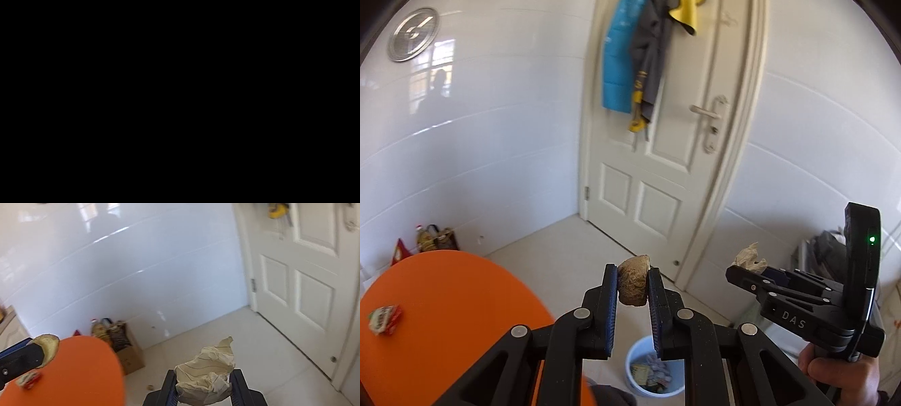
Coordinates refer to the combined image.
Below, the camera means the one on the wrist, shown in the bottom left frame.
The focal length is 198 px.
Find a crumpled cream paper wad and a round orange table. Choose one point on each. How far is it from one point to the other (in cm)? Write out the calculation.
Crumpled cream paper wad: at (207, 375), depth ≈ 11.5 cm
Round orange table: at (79, 386), depth ≈ 31.2 cm
Gap in the image plane ≈ 25.1 cm
Depth gap = 31.2 - 11.5 = 19.7 cm
Total distance = √(gap in the image plane² + depth gap²) = √(25.1² + 19.7²) = 31.9 cm
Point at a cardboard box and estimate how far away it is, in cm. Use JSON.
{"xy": [130, 354], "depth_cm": 115.3}
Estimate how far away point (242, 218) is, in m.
1.04
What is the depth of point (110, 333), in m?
1.14
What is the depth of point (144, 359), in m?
1.31
